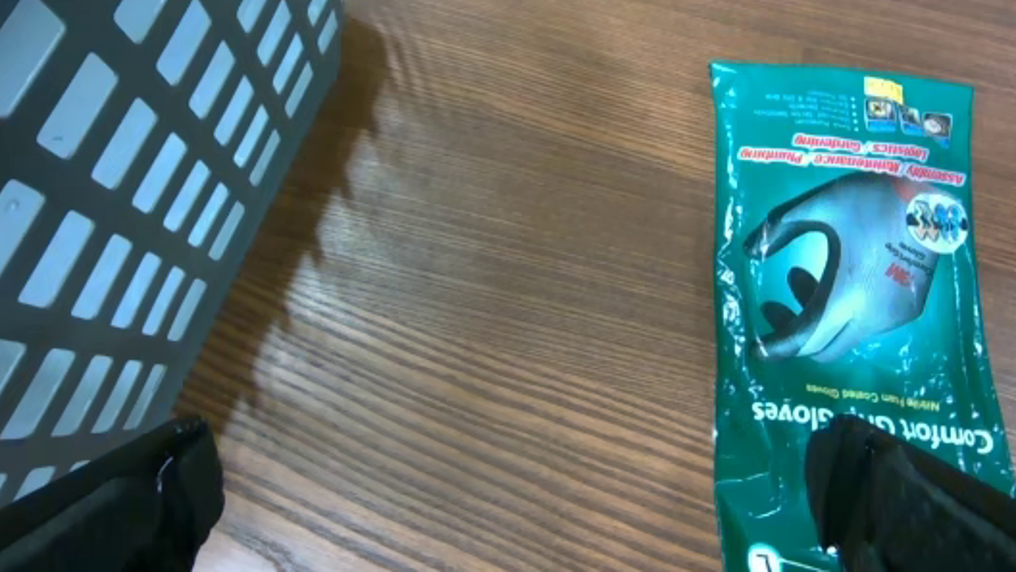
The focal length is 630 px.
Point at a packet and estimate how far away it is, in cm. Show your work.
Position in the image: (843, 226)
Endpoints: (717, 317), (980, 314)
Size in pixels = √((980 − 717)² + (317 − 314)²) = 263 px
True size ≈ 12.6 cm
Depth = focal length × true size ÷ size in pixels = 630 × 12.6 ÷ 263 = 30.2 cm
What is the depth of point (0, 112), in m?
0.138
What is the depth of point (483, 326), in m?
0.308
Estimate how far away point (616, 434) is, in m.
0.292
